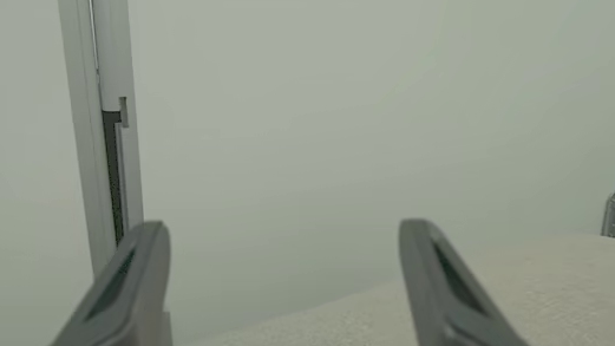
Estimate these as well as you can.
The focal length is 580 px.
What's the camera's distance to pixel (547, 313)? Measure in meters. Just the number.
0.451
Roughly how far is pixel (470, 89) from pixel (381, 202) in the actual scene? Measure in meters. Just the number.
0.226
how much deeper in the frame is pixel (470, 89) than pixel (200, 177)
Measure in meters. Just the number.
0.192
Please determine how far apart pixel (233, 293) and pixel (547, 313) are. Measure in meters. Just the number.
0.446
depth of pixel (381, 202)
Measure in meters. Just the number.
0.878
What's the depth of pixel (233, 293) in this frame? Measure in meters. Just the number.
0.785
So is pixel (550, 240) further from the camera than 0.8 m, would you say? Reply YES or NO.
NO.
